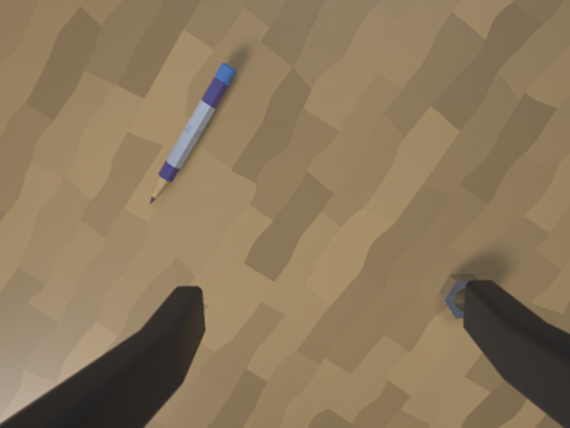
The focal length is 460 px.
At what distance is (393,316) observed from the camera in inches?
12.40

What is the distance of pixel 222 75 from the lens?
0.277 metres

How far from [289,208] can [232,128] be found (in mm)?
63

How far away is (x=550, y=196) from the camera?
291 mm

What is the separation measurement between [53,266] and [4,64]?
136 millimetres

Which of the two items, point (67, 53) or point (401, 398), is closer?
point (67, 53)

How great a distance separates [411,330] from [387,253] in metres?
0.058

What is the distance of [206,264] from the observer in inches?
12.39

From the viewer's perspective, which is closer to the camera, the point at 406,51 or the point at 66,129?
the point at 406,51

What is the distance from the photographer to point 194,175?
302 mm

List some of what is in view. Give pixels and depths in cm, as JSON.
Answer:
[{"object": "nut", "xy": [451, 290], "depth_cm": 29.4}, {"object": "pencil", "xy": [194, 127], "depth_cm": 28.6}]

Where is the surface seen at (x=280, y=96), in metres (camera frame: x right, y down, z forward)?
(-0.003, -0.074, 0.288)

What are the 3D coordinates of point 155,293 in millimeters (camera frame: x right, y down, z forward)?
(-91, 56, 322)

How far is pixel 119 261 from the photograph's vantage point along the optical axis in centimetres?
31.8

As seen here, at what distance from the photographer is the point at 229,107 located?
291 millimetres

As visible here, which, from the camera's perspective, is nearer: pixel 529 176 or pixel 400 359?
pixel 529 176

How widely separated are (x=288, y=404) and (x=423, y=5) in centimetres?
28.2

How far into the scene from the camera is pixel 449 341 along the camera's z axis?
317 millimetres
